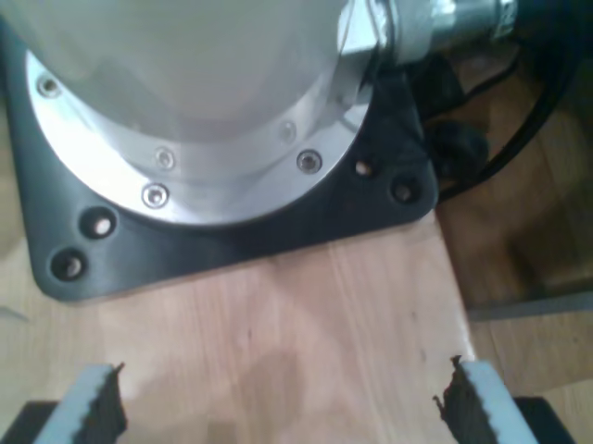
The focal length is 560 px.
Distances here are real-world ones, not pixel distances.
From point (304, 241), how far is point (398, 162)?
46mm

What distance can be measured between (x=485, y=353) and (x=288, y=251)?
84.6cm

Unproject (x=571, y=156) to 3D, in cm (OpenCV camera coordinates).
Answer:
(51.4, -13.1, 107.0)

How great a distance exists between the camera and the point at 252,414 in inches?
7.68

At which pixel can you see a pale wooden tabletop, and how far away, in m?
(306,315), 0.202 m

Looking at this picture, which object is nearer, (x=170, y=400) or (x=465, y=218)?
(x=170, y=400)

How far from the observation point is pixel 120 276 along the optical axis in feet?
0.642

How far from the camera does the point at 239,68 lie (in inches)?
5.07

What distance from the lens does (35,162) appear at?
200 millimetres

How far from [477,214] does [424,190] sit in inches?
34.45

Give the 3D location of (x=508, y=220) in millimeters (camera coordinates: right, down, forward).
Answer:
(384, -10, 1038)

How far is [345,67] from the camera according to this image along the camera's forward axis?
17.7 centimetres

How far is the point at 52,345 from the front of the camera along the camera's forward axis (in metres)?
0.195

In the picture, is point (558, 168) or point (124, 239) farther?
point (558, 168)

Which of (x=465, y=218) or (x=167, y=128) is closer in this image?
(x=167, y=128)

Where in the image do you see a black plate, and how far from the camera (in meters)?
(233,232), 0.201 meters

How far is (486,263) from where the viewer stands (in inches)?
40.19

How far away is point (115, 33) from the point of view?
11.1 centimetres

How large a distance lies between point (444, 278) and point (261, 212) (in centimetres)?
7.2
